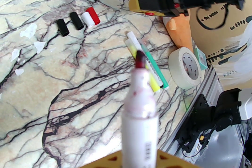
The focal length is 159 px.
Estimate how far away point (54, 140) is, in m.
0.190
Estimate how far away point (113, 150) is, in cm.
24.5
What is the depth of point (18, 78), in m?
0.181
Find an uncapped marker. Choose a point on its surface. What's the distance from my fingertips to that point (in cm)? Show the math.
Where the fingertips would meet: pixel (129, 150), depth ≈ 9.2 cm
Uncapped marker: pixel (140, 103), depth ≈ 5.5 cm
Ahead = object depth - fingertip depth = 5.5 - 9.2 = -3.7 cm
Right of the fingertips ≈ 0.6 cm
Down from the fingertips ≈ -3.7 cm
Total distance = sqrt(ahead^2 + right^2 + down^2) = sqrt((-3.7)^2 + 0.6^2 + (-3.7)^2) = 5.3 cm
